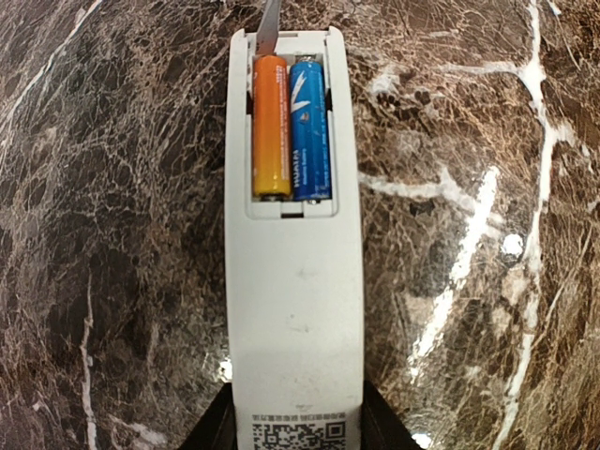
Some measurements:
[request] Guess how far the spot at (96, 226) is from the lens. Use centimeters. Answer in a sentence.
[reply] The camera is separated from the spot at (96, 226) by 11.2 centimeters.
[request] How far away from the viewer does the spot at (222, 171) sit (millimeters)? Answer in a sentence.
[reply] The camera sees the spot at (222, 171) at a depth of 107 millimeters.
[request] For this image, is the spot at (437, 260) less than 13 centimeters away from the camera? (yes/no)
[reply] yes
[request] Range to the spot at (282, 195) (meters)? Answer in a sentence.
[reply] The distance between the lens and the spot at (282, 195) is 0.085 meters.
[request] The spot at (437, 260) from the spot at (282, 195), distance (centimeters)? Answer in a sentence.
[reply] The estimated distance from the spot at (282, 195) to the spot at (437, 260) is 5.4 centimeters.
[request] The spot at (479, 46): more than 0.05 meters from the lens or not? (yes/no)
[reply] yes
